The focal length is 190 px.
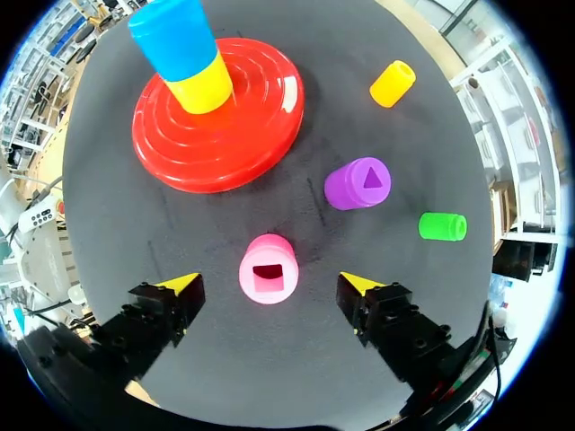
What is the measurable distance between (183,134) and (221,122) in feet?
0.109

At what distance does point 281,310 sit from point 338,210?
10.3 cm

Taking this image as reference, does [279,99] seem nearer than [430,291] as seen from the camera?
Yes

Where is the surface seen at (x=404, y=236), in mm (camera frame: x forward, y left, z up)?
(156, -127, -27)

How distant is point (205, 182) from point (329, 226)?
10.6 cm

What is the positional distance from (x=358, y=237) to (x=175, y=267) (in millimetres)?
171

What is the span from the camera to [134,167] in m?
0.157

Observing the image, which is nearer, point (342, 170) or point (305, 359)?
point (342, 170)

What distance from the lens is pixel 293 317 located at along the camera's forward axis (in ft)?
0.511

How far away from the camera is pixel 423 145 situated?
157 mm

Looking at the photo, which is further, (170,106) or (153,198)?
(153,198)

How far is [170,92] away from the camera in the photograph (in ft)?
0.431

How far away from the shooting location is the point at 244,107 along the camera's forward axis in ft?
0.434

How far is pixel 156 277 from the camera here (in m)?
0.157

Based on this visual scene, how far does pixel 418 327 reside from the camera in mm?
45

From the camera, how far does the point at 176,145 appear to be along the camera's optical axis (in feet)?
0.435

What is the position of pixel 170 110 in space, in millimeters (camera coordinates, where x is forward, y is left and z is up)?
(132, 94, 88)
